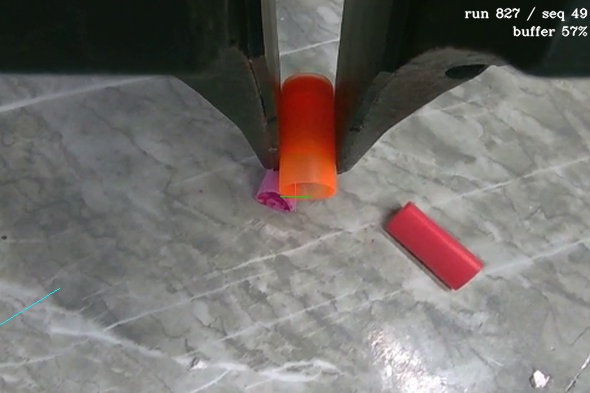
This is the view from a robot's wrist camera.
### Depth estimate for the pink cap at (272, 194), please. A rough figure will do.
148 millimeters

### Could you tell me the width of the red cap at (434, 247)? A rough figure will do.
12 millimeters

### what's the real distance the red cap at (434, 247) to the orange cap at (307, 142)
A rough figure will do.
53 millimeters

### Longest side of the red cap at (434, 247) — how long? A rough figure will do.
31 millimeters

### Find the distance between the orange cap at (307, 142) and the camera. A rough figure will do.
133 millimeters

